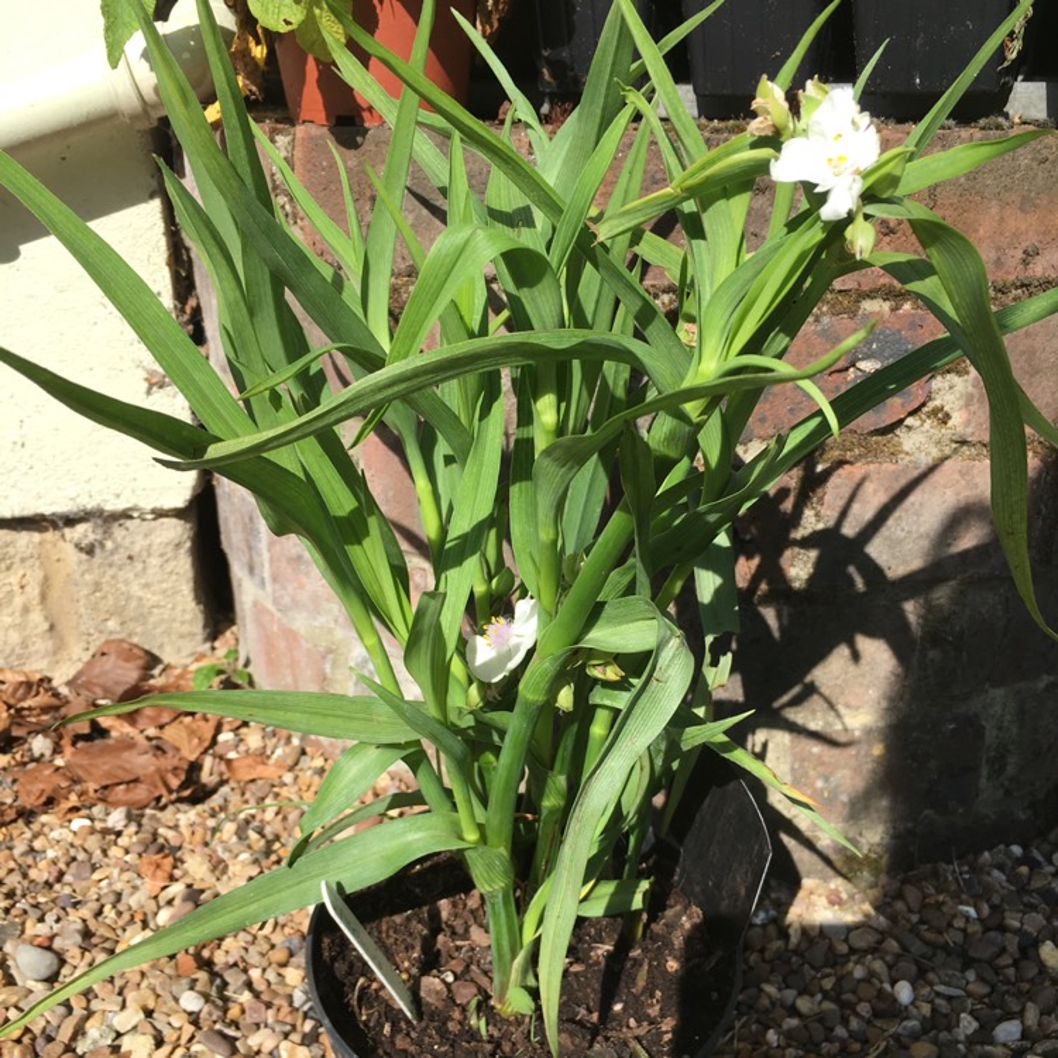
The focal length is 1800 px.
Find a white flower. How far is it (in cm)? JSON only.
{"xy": [831, 153], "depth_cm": 77.1}
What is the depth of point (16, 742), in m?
1.51
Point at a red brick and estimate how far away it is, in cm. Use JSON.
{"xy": [848, 368], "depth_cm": 122.5}
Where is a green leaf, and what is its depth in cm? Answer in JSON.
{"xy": [442, 371], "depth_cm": 79.0}
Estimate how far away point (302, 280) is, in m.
0.87
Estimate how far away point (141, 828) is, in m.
1.43
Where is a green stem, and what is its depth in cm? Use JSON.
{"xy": [548, 519], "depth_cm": 93.9}
